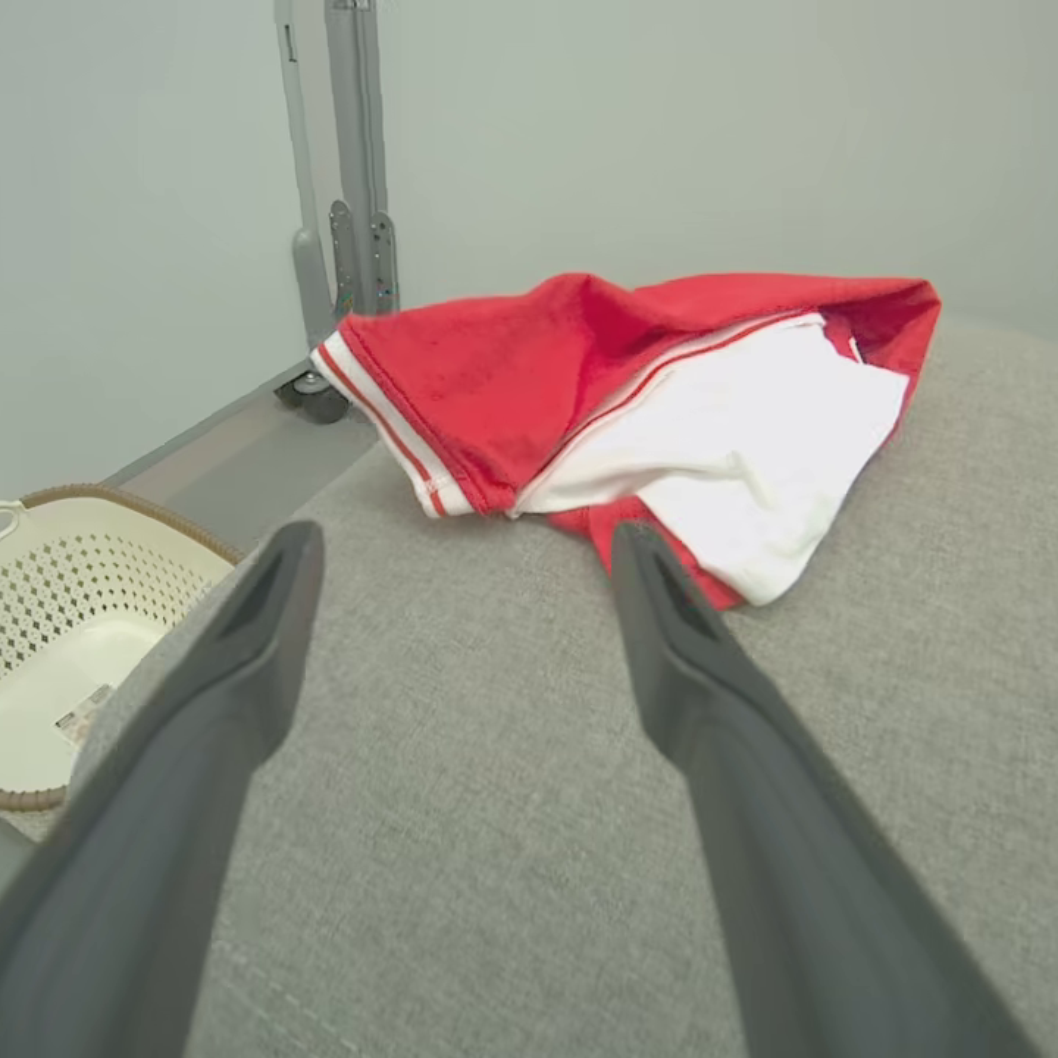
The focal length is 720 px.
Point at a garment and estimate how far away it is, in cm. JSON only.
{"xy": [685, 406], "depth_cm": 27.6}
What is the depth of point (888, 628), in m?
0.232
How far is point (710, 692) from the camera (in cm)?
7.6
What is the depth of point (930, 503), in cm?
27.5
